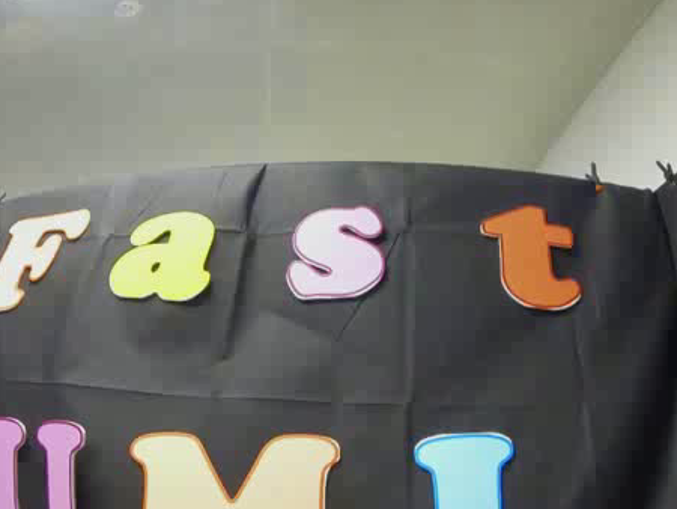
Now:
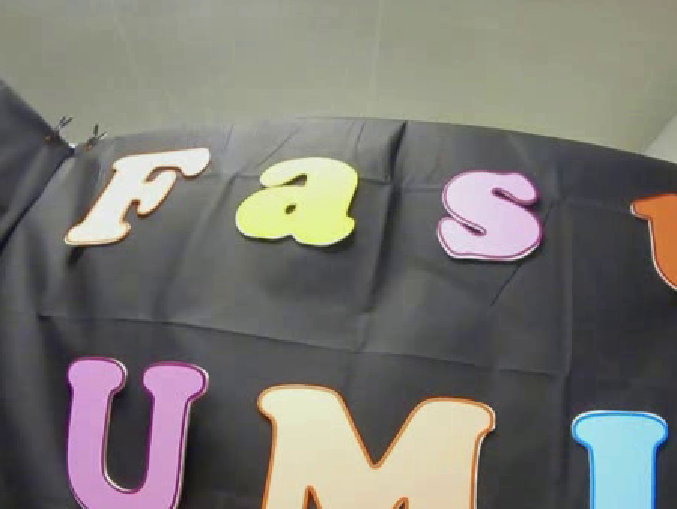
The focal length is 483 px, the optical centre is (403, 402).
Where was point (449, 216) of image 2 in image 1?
[297, 258]
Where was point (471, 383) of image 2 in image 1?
[317, 418]
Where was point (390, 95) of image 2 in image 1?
[285, 130]
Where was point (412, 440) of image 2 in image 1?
[264, 475]
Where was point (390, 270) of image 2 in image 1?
[244, 317]
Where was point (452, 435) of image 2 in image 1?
[299, 469]
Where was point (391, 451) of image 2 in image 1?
[246, 486]
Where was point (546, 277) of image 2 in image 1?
[390, 309]
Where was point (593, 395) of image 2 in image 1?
[436, 420]
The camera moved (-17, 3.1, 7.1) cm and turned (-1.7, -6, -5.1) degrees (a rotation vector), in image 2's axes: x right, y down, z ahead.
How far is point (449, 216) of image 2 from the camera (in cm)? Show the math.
In image 1: (297, 258)
Lens distortion: too large to triangulate
Estimated depth ~ 84.2 cm
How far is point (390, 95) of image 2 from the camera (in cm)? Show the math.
In image 1: (285, 130)
Lens distortion: too large to triangulate
Estimated depth ~ 205.1 cm
